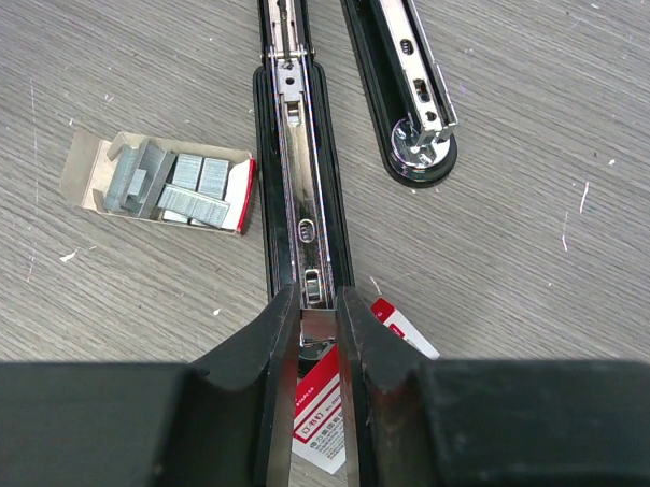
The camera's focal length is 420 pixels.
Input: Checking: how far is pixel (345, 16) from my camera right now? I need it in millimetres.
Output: 228mm
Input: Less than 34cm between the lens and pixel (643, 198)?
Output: Yes
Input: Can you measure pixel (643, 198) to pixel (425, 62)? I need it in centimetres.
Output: 12.9cm
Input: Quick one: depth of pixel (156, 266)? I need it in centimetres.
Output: 20.4cm
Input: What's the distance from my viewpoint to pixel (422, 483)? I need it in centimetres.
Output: 4.1cm
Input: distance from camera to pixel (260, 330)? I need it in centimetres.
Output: 10.1cm
